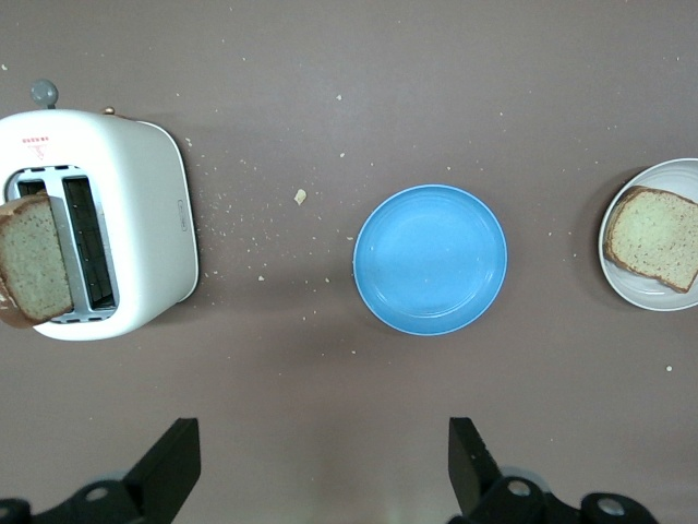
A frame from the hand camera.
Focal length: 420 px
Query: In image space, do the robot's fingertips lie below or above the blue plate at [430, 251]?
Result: below
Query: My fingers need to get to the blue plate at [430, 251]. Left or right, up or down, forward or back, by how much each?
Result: right 11.3 cm, up 4.7 cm and forward 40.3 cm
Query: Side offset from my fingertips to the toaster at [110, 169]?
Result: left 21.3 cm
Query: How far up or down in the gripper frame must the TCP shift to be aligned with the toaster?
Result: up 13.2 cm
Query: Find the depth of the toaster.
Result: 38.7 cm
